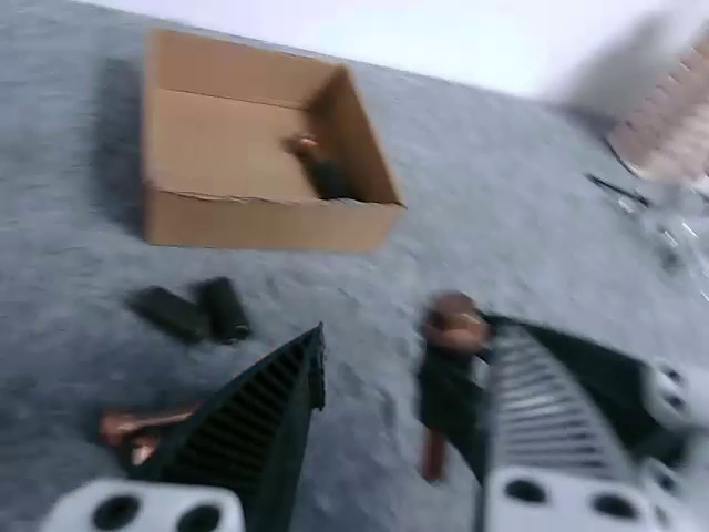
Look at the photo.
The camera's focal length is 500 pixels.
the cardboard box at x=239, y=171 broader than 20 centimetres no
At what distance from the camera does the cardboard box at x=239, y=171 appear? 0.352 metres
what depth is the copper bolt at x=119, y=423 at 0.218 metres
